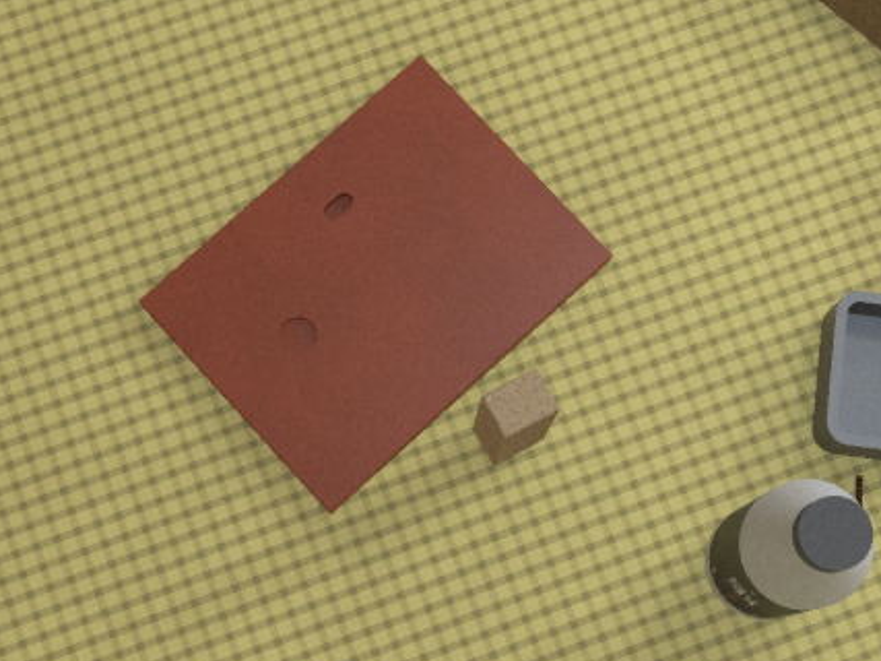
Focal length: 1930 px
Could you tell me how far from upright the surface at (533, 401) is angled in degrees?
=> 90°.
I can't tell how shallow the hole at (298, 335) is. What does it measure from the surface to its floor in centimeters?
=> 0.4 cm.
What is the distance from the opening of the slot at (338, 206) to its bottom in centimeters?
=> 0.7 cm.
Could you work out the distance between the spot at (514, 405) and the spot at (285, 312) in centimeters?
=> 14.8 cm.
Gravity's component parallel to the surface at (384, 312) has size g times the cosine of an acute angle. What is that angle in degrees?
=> 90°.
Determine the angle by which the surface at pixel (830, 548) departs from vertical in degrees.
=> 90°.
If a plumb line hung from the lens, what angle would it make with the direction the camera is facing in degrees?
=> 11°.
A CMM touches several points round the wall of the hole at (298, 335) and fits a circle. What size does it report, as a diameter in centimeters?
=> 1.9 cm.
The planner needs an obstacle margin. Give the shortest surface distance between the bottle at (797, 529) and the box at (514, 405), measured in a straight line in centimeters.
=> 9.2 cm.
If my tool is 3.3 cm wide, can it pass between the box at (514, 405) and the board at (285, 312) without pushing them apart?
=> No.
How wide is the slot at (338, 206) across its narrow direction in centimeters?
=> 0.9 cm.
